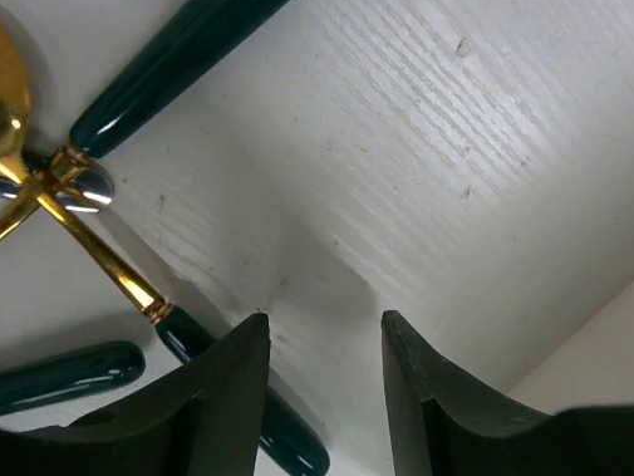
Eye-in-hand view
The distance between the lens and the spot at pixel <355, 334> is 163mm.
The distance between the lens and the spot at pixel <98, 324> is 156mm.
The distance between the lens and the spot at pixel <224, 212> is 146mm.
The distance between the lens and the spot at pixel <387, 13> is 130mm.
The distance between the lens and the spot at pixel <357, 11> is 129mm.
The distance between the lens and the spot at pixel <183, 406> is 80mm.
